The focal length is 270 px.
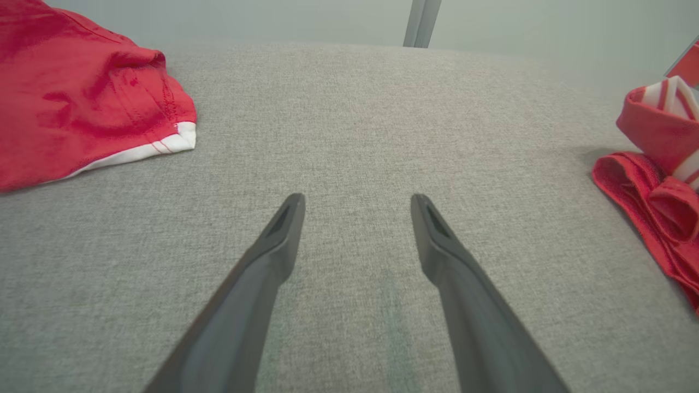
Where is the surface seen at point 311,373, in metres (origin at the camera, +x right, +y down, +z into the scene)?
(-0.016, 0.077, 0.108)

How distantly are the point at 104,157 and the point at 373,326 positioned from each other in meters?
0.183

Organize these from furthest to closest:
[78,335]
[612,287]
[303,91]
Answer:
[303,91], [612,287], [78,335]

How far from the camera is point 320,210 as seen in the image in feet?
0.504

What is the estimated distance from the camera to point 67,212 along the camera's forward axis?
0.138m

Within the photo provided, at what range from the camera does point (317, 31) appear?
0.608 metres

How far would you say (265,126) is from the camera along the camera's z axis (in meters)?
0.197

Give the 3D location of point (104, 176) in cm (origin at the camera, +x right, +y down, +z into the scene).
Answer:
(-15.0, -0.7, 15.5)

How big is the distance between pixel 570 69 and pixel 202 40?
0.495 m

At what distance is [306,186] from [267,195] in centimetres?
2.3

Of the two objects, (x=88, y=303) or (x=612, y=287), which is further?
(x=612, y=287)

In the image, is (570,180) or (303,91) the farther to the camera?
(303,91)

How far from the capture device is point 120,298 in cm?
11.5

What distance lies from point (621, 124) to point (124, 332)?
319mm

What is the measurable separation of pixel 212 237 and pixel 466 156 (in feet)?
0.575

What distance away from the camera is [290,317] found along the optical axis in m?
0.119

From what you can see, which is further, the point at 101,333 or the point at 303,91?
the point at 303,91

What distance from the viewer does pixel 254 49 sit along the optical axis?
0.300 m

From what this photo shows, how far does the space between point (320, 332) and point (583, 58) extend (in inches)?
42.56

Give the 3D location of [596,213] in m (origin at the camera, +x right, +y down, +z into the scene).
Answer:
(0.167, 0.018, 0.174)

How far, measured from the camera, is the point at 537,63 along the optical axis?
373mm

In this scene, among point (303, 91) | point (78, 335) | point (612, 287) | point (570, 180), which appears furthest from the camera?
point (303, 91)

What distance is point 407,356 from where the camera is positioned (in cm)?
11.5
